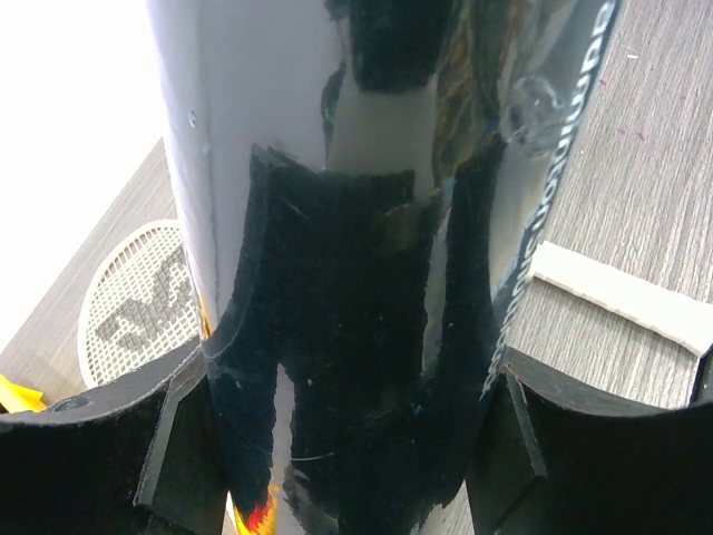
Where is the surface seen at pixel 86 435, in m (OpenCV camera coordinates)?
(-0.035, 0.021, 0.056)

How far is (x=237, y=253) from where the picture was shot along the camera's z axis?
0.208ft

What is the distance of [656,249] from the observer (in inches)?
11.78

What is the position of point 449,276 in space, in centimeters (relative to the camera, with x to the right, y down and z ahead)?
(1.3, 0.1, 6.3)

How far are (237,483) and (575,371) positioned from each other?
0.25m

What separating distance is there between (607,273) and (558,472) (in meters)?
0.27

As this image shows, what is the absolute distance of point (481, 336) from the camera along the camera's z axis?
7.4cm

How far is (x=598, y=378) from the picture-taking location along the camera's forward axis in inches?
10.88

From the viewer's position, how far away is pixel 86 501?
60 mm

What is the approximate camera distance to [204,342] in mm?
86

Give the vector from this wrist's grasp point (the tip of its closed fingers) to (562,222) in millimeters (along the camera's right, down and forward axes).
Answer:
(161, -55, 188)

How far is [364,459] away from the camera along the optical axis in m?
0.08

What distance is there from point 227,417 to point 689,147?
382 mm

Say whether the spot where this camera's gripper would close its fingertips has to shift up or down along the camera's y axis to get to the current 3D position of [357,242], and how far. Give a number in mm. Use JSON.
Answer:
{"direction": "up", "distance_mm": 22}

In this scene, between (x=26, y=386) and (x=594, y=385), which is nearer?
(x=594, y=385)

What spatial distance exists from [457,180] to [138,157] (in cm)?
73.5

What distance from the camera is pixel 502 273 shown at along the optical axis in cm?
6.8

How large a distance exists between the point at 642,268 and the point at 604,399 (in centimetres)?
27.0

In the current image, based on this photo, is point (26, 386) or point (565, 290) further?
point (26, 386)

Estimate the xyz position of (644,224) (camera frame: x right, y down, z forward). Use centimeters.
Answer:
(20.6, -3.3, 31.1)

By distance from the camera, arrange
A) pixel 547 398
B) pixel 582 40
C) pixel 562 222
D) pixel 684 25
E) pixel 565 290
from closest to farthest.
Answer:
pixel 582 40
pixel 547 398
pixel 565 290
pixel 562 222
pixel 684 25

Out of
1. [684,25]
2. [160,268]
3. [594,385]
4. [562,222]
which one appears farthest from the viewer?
[160,268]

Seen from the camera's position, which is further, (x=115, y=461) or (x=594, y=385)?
(x=594, y=385)

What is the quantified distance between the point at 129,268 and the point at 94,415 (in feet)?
1.73

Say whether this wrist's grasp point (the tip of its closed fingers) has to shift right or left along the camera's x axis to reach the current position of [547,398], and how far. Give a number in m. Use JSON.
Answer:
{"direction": "right", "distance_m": 0.036}

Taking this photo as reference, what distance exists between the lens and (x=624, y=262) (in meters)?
0.30

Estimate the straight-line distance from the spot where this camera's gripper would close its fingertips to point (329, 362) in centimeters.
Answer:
8.1
